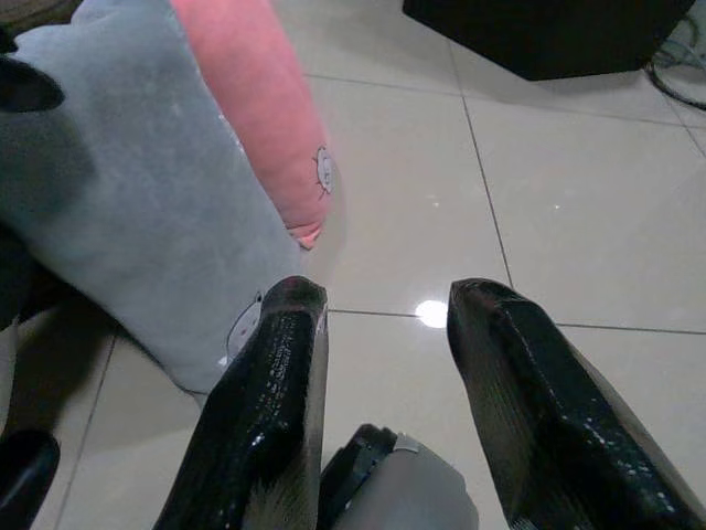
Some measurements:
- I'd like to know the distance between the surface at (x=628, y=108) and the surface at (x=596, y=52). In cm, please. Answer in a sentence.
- I'd say 13.8 centimeters.
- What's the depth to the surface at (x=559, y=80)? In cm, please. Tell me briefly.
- 97.6 centimeters from the camera.
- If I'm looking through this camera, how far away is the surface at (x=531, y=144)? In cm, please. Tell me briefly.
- 85.0 centimeters.
